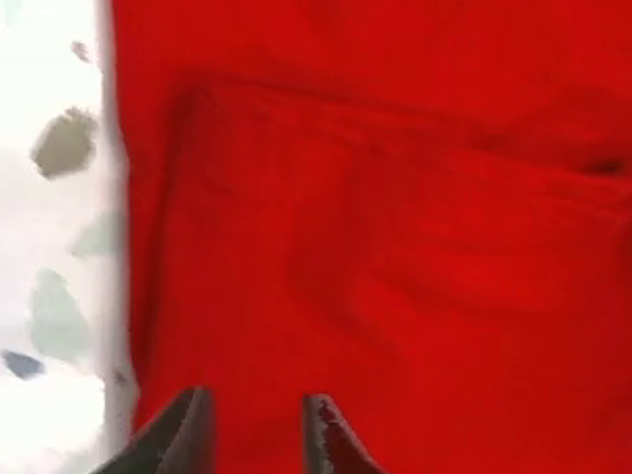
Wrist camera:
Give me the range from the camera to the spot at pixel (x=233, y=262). 9.4 inches.
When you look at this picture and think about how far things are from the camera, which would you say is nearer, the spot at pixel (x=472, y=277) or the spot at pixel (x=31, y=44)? The spot at pixel (x=31, y=44).
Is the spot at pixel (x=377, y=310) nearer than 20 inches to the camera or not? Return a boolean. True
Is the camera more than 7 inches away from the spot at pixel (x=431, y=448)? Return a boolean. True
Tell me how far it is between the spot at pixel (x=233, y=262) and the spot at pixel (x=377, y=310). 2.3 inches.
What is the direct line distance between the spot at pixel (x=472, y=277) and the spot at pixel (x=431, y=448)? 2.6 inches.
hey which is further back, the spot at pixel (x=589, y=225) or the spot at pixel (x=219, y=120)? The spot at pixel (x=589, y=225).
